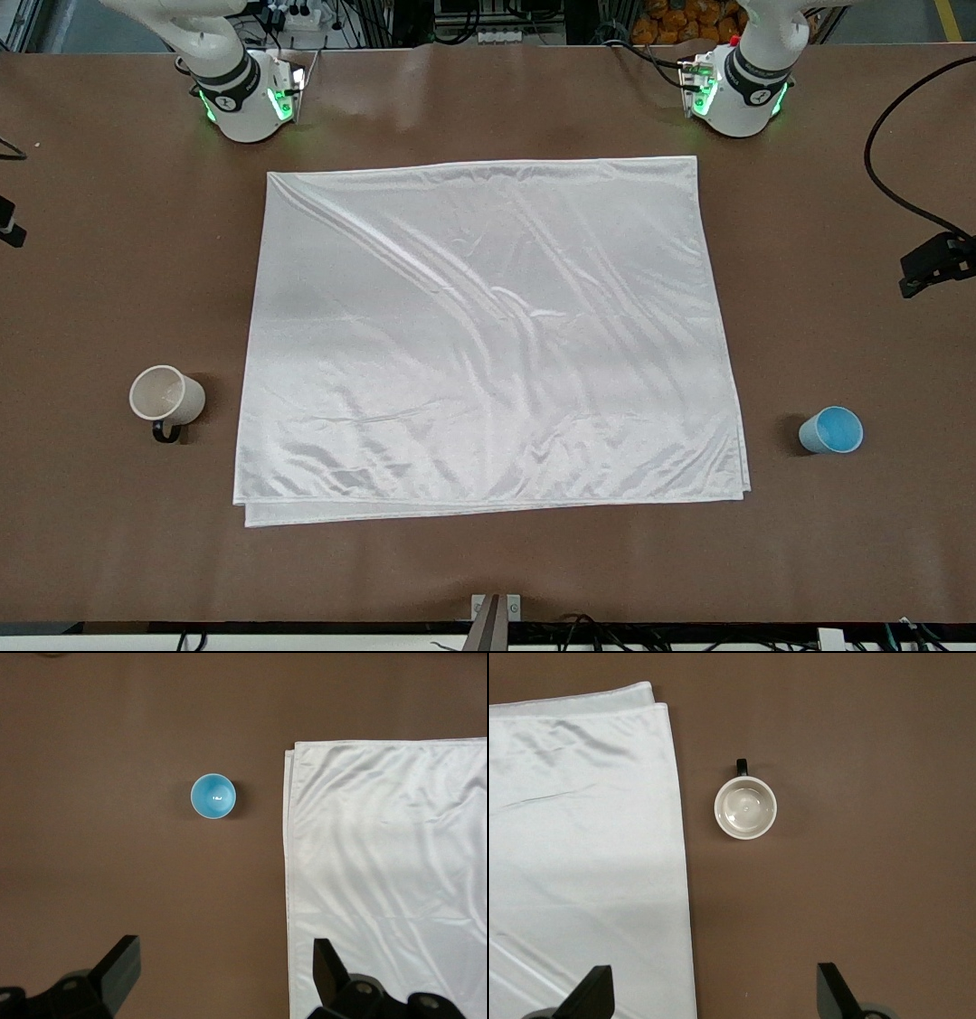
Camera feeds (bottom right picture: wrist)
depth reading for the mug located at (745,808): 60.3 centimeters.
depth reading for the spot at (953,781): 58.4 centimeters.
depth reading for the spot at (893,868): 60.0 centimeters.
